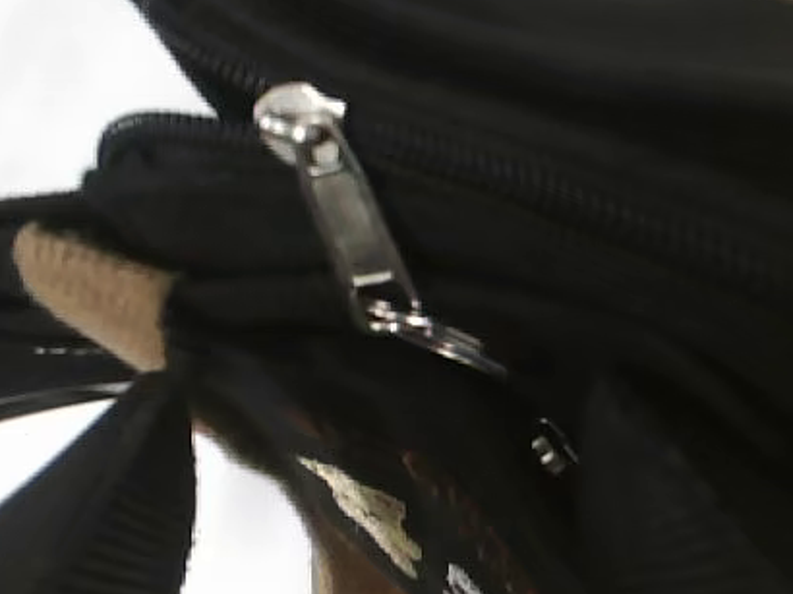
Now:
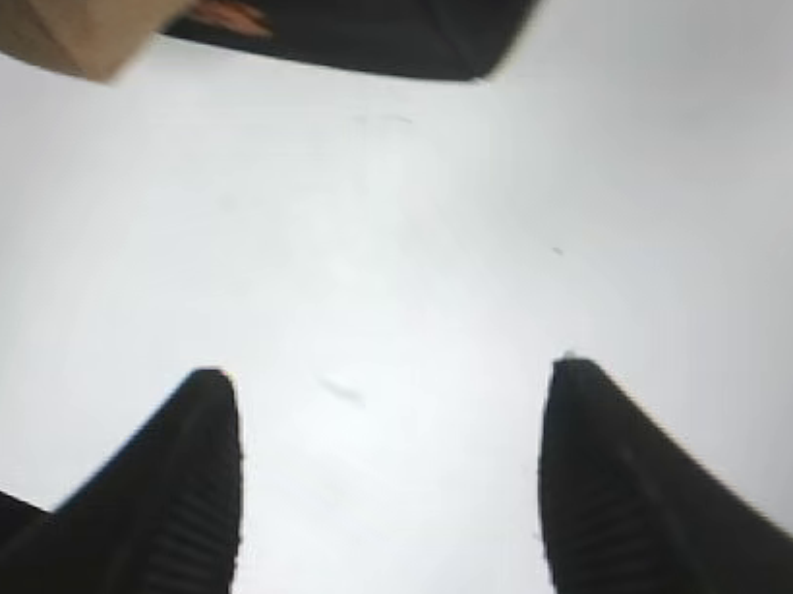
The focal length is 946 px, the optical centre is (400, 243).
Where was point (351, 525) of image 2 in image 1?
out of view
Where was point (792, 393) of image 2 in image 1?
out of view
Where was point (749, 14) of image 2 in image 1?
out of view
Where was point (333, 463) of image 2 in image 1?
out of view
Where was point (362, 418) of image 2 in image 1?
out of view
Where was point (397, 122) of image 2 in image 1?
out of view
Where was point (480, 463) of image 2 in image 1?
out of view
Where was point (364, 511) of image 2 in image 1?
out of view
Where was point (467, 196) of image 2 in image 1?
out of view
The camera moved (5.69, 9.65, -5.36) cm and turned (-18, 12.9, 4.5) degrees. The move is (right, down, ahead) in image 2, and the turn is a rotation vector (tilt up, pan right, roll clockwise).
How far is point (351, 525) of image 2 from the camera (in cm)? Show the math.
Same point in image 1: out of view, so can't triangulate
Depth by eye ~ 34.8 cm
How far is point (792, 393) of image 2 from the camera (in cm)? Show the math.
Same point in image 1: out of view, so can't triangulate
Depth by eye ~ 30.7 cm
